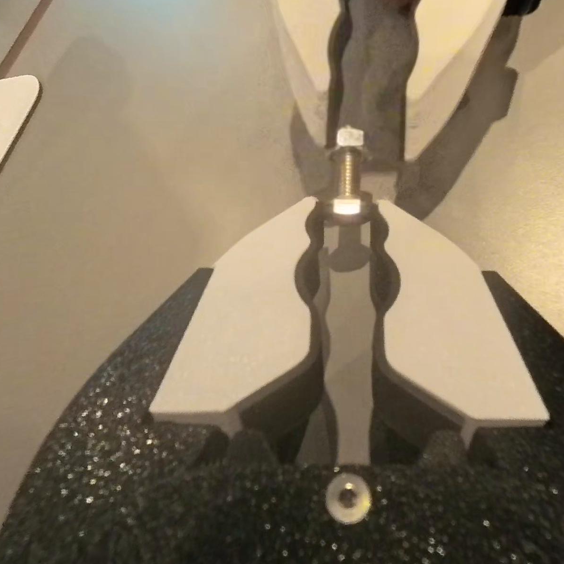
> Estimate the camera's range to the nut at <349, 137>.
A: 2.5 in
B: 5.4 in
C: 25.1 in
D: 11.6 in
B
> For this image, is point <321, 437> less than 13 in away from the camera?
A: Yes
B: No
A
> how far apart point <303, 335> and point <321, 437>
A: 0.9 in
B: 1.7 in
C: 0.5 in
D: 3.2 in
D
